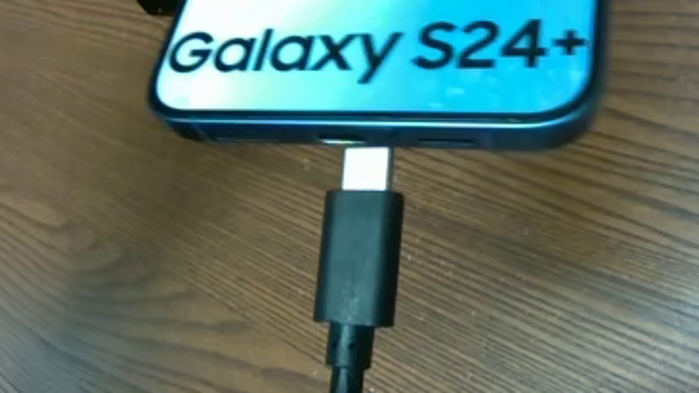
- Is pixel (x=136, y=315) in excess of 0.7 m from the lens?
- No
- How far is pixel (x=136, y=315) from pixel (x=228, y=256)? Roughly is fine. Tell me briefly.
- Roughly 0.08 m in a straight line.
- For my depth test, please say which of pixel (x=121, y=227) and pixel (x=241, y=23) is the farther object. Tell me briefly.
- Pixel (x=121, y=227) sits farther back.
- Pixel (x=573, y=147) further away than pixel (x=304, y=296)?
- No
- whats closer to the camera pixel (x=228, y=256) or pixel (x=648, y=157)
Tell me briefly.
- Pixel (x=648, y=157) is closer to the camera.
